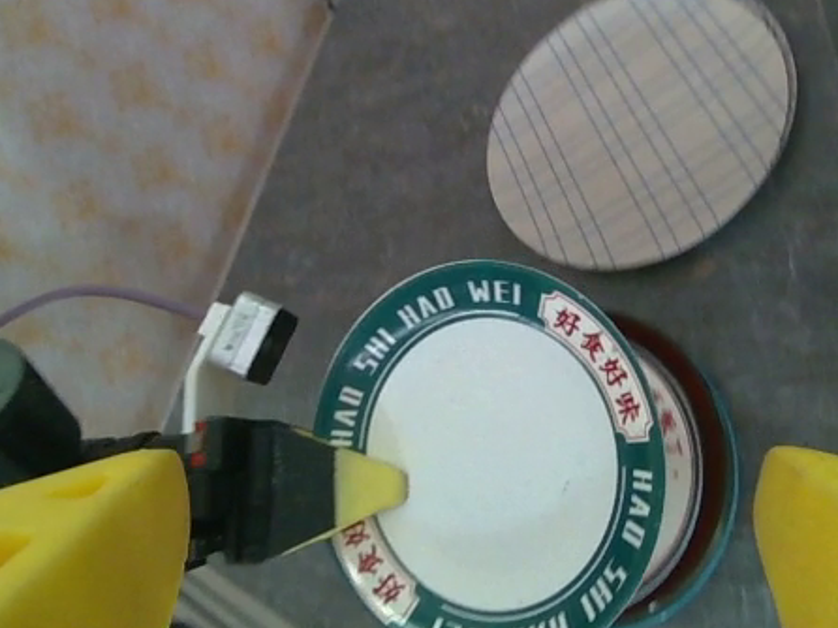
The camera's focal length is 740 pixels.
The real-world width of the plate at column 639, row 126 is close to 10.3 in.
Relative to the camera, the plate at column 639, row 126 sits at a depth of 23.2 in.
